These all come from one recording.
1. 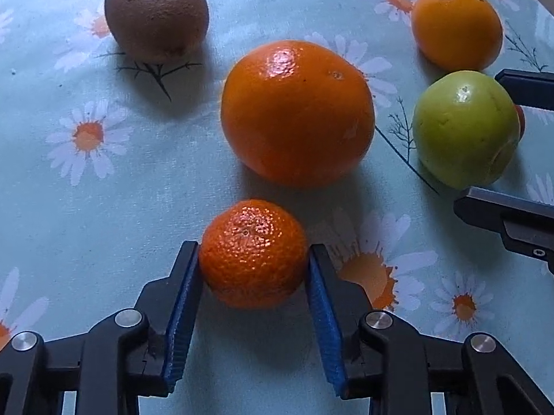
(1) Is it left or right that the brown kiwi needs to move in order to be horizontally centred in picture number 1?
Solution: right
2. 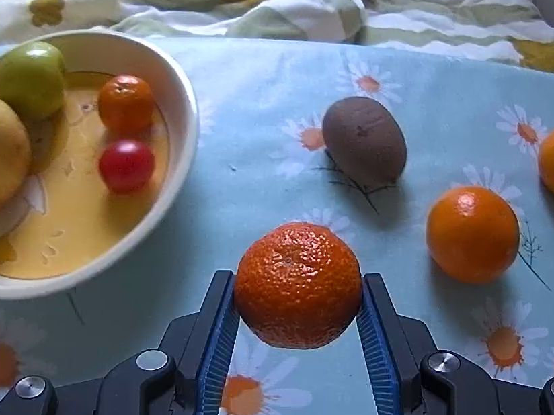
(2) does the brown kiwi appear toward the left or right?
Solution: right
